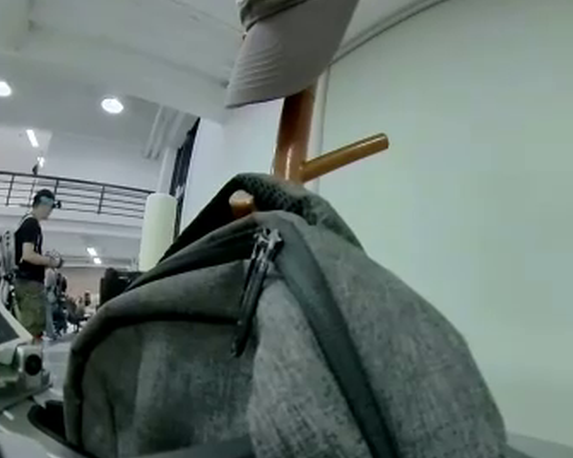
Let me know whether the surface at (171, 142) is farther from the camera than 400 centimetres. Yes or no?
Yes

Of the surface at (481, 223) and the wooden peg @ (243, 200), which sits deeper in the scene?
The farther one is the surface at (481, 223).

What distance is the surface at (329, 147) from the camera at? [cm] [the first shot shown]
Somewhere near 150.8 centimetres.

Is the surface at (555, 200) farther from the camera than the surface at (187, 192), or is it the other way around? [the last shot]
The surface at (187, 192), I'd say.

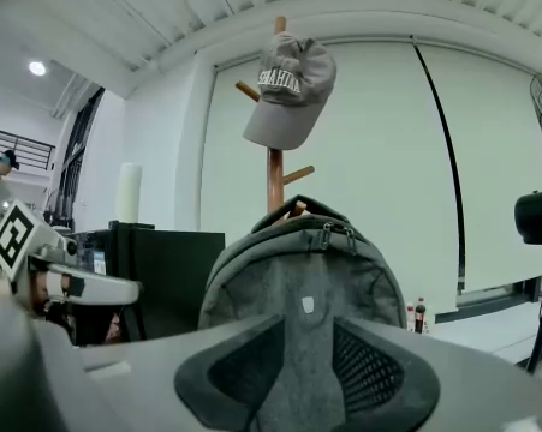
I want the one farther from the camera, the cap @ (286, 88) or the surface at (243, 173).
The surface at (243, 173).

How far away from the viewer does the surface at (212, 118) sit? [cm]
Roughly 145.3 centimetres from the viewpoint.

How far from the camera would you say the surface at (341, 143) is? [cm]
It's 102.7 centimetres away.

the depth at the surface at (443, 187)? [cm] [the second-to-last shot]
Around 85.0 centimetres.

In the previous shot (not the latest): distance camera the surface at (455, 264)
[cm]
Depth: 74.6 centimetres.

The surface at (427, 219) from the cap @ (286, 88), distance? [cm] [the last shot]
Approximately 102.8 centimetres.

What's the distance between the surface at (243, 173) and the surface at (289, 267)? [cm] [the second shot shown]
It's about 112.7 centimetres.

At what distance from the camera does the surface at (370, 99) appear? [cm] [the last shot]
The depth is 97.7 centimetres.

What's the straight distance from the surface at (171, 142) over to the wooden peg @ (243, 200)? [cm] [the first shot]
Approximately 640.6 centimetres.

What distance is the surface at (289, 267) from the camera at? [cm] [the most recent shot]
I'd estimate 22.8 centimetres.

